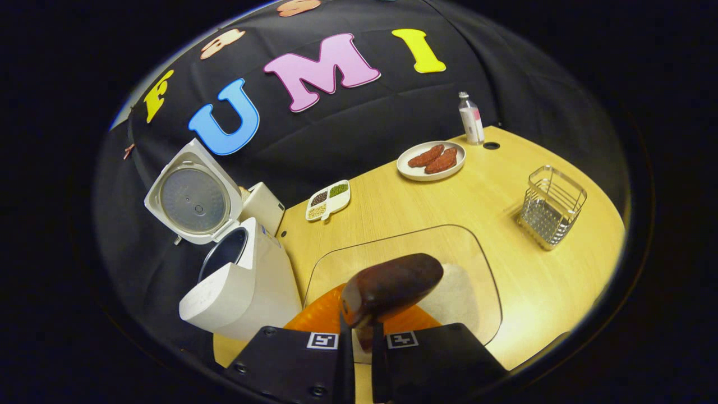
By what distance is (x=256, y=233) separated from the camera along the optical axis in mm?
280

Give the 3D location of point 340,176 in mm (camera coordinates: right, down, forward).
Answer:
(-78, -135, 698)

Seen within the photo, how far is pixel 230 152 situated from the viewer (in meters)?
0.54

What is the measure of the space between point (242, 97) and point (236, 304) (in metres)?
0.71

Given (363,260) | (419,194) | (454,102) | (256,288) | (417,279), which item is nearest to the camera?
(417,279)

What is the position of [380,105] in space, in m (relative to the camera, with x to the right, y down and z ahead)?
(0.072, -0.413, 0.551)

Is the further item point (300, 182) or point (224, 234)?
point (300, 182)

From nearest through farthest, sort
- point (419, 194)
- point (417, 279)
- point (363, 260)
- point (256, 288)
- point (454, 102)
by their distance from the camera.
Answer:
1. point (417, 279)
2. point (256, 288)
3. point (363, 260)
4. point (419, 194)
5. point (454, 102)

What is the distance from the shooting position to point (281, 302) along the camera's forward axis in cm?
21.2

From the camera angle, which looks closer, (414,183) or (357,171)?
(414,183)

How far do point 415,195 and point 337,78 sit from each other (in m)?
0.52

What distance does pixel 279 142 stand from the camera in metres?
0.57

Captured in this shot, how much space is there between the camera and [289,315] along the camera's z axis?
0.21 meters

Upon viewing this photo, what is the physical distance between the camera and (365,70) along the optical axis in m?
0.46

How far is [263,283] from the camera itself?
205 millimetres

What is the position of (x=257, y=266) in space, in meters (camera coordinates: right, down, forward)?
(-0.149, 0.099, 0.217)

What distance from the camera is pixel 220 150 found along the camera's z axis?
519 mm

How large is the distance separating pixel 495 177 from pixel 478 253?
0.24m

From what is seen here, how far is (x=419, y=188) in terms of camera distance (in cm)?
43.0

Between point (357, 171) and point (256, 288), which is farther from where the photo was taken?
point (357, 171)

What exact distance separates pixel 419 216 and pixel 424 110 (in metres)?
0.52

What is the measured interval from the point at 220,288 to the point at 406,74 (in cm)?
82.1

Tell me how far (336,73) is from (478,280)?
74.2 centimetres
